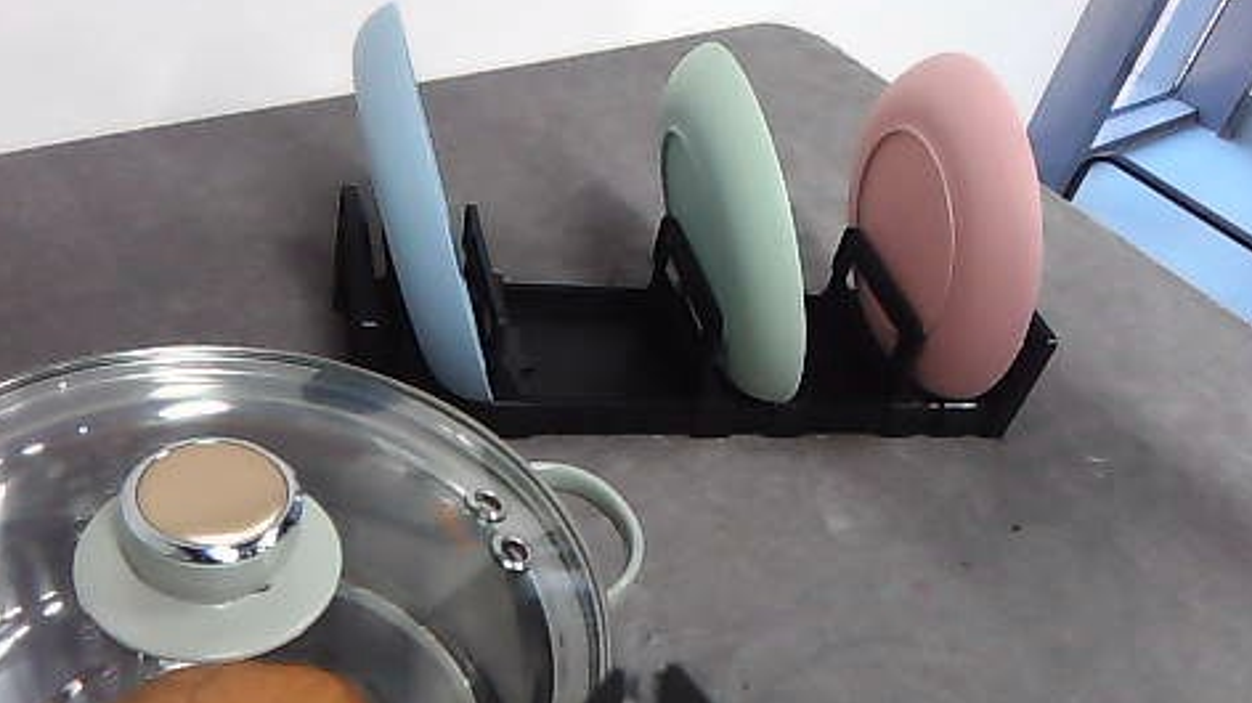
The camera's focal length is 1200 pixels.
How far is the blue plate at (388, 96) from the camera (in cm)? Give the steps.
Real span ≈ 17.9 cm
Edge pixels: (368, 19), (457, 393)
Span in the image = √((457 - 368)² + (393 - 19)²) = 384 px
Distance = focal length × real span / span in the image = 1200 × 17.9 / 384 = 55.9 cm
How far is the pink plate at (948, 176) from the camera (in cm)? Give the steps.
Real span ≈ 17.3 cm
Edge pixels: (899, 79), (1012, 357)
Span in the image = √((1012 - 899)² + (357 - 79)²) = 300 px
Distance = focal length × real span / span in the image = 1200 × 17.3 / 300 = 69.2 cm
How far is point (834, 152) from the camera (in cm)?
101.3
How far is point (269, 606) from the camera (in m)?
0.334
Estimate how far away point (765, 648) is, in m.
0.591
